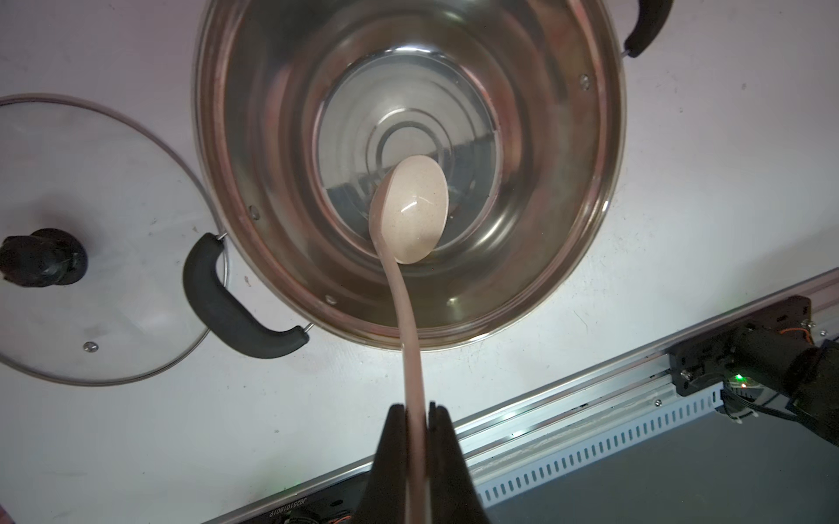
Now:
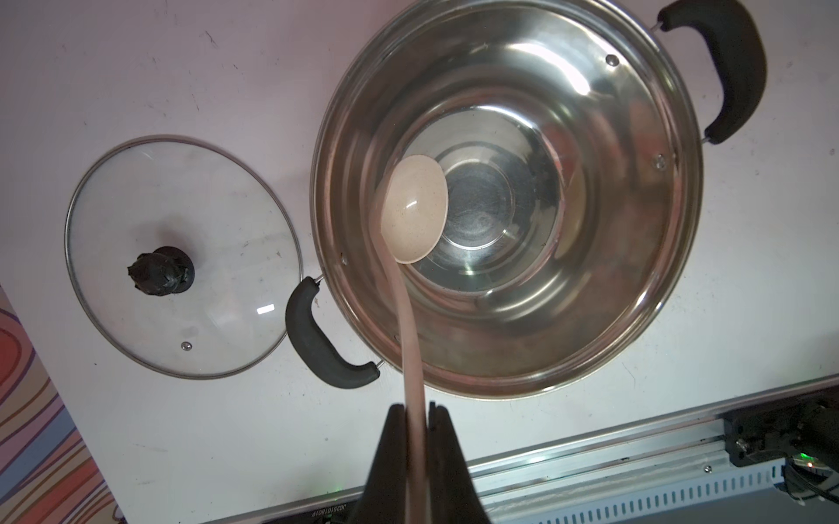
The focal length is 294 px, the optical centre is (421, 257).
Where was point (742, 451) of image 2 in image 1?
[686, 380]
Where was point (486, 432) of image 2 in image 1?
[449, 396]
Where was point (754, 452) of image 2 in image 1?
[695, 378]
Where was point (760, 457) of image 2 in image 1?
[702, 382]
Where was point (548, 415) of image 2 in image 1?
[506, 373]
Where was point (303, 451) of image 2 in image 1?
[252, 448]
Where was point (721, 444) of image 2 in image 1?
[668, 378]
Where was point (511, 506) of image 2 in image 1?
[479, 470]
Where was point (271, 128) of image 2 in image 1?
[167, 82]
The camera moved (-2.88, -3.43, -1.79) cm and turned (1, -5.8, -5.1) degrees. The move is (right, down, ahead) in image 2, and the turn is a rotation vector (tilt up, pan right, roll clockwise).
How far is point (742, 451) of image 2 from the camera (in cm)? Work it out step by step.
Same point in image 1: (686, 380)
Lens distortion: small, but non-square pixels can throw off triangulation
Depth by eye ≈ 35.6 cm
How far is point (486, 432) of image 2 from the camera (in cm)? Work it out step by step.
Same point in image 1: (449, 396)
Lens distortion: small, but non-square pixels can throw off triangulation
Depth by eye ≈ 36.6 cm
